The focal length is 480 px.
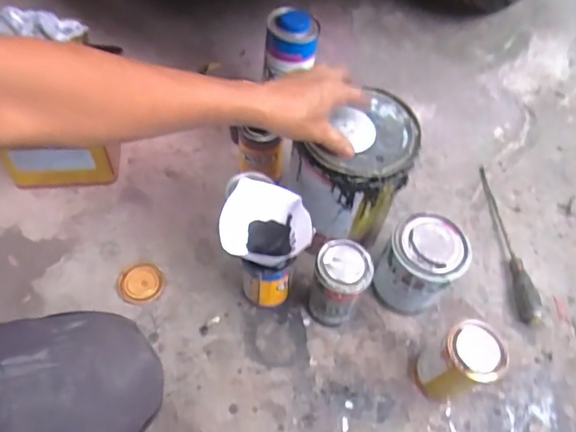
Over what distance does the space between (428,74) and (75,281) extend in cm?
75.5

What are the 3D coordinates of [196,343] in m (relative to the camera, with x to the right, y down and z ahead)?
(-0.128, 0.179, 0.682)

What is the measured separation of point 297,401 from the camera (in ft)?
2.120

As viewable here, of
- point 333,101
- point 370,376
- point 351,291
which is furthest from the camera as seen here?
point 370,376

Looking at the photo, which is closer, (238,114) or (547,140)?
(238,114)

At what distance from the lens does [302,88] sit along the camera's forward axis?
0.509m

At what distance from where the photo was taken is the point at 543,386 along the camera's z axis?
0.681m

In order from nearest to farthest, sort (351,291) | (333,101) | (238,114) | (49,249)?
1. (238,114)
2. (333,101)
3. (351,291)
4. (49,249)

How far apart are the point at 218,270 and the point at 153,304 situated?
108 mm

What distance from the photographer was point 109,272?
71.7 centimetres

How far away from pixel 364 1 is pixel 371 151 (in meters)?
0.575

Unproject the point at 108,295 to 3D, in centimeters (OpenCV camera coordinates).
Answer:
(-25.9, 11.5, 70.0)

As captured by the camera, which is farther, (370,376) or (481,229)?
(481,229)

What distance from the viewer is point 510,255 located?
0.775 metres

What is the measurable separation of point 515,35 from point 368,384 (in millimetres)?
869

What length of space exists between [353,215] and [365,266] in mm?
73

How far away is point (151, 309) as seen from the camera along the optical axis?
2.285ft

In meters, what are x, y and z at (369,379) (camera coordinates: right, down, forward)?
(0.112, 0.225, 0.668)

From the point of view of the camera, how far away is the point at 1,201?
2.615 ft

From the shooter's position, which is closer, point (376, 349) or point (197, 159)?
point (376, 349)

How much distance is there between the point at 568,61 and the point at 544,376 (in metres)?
0.723

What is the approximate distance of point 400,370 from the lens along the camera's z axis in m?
0.673

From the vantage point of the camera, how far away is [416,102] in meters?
0.911
